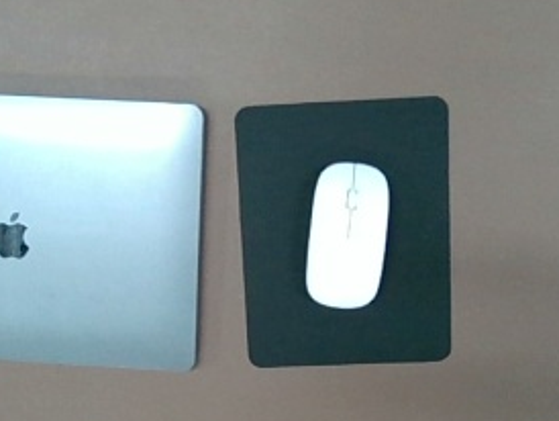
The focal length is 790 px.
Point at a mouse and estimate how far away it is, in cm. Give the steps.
Location: (349, 201)
Opposite edges: (341, 307), (355, 162)
Size in pixels = √((355 - 341)² + (307 - 162)²) = 146 px
Actual size ≈ 11.2 cm
Distance = focal length · actual size / size in pixels = 790 · 11.2 / 146 = 60.6 cm
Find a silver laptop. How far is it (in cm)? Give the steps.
Location: (7, 227)
Opposite edges: (1, 357), (13, 96)
Size in pixels = √((13 - 1)² + (357 - 96)²) = 261 px
Actual size ≈ 21.1 cm
Distance = focal length · actual size / size in pixels = 790 · 21.1 / 261 = 63.9 cm
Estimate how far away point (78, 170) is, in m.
0.618
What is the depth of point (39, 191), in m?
0.622
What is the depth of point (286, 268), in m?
0.635
